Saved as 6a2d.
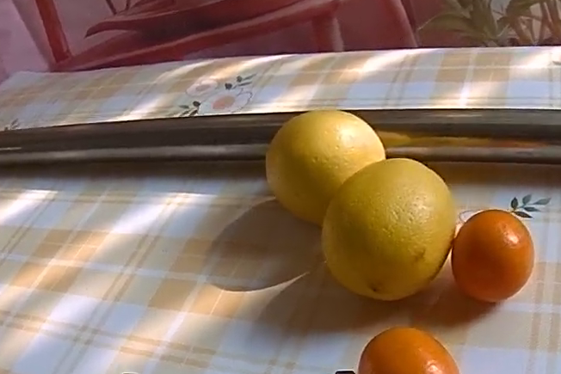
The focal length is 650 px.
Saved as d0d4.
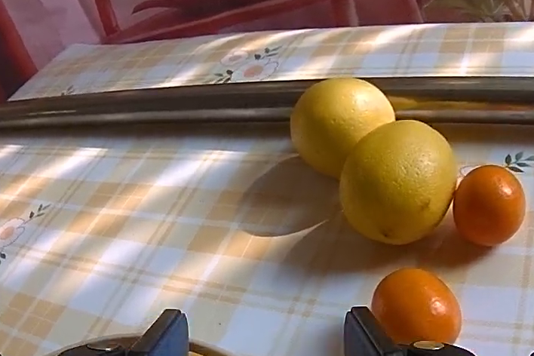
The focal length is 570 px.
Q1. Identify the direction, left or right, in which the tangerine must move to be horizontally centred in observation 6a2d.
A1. left

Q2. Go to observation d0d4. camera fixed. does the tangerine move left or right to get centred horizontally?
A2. left

